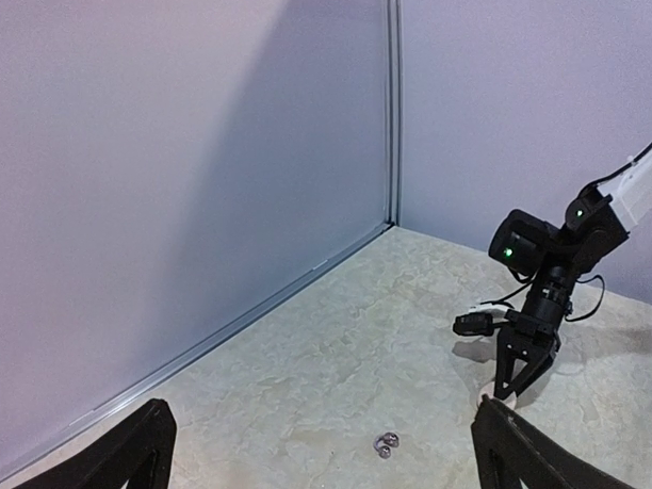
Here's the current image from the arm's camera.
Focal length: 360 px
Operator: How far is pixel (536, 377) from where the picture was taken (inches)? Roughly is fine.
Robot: 15 inches
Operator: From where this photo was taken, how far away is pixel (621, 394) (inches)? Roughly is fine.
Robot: 14 inches
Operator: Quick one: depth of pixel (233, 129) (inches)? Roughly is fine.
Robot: 19 inches
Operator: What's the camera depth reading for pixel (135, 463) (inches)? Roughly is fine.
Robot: 3 inches
